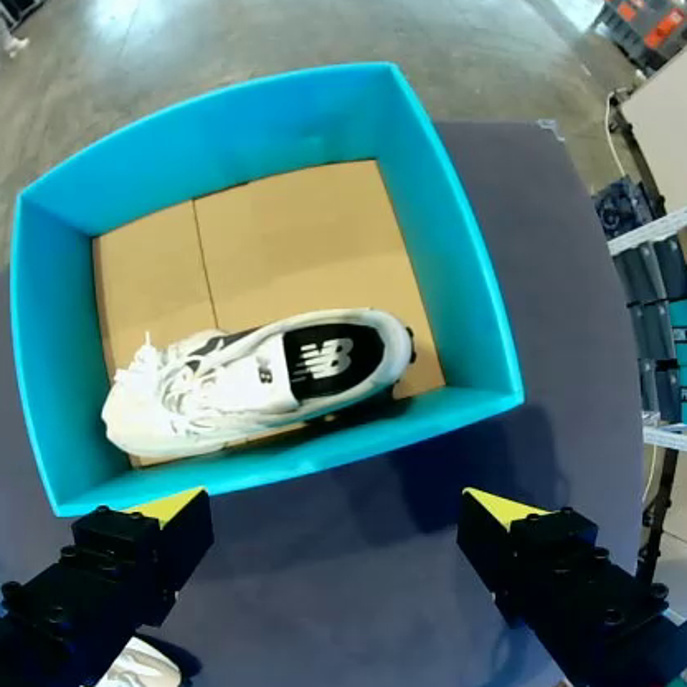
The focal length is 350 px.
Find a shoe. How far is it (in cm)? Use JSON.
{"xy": [198, 395], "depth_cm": 24.5}
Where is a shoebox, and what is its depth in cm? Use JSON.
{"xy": [245, 156], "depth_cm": 29.3}
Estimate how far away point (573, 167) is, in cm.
36.6
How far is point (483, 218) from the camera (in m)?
0.357
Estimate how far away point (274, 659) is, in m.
0.338
